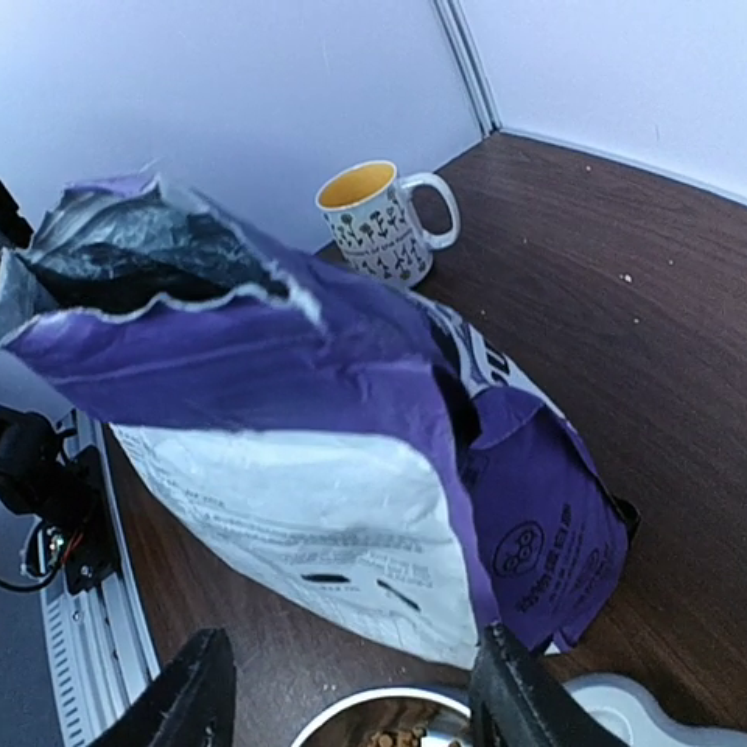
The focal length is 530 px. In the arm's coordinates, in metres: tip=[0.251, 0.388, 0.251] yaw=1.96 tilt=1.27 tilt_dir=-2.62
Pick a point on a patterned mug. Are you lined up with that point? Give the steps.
Patterned mug: at (382, 218)
Spot straight below the gripper: (515, 743)
Error right in the picture: about -0.014 m
Error up in the picture: about 0.422 m
Picture right, in the arm's axes = (cos(yaw), sin(yaw)) = (cos(1.96), sin(1.96)) = (-0.379, 0.925)
Picture up, in the arm's axes = (-sin(yaw), cos(yaw)) = (-0.925, -0.379)
Move = error right * picture right + error up * picture up = -0.014 * (-0.379, 0.925) + 0.422 * (-0.925, -0.379) = (-0.385, -0.173) m
New position = tip + move = (0.251, 0.388) + (-0.385, -0.173) = (-0.134, 0.215) m
Length of the move = sqrt((-0.385)^2 + (-0.173)^2) = 0.422 m
Lined up (within 0.02 m)? 0.422 >= 0.02, so no
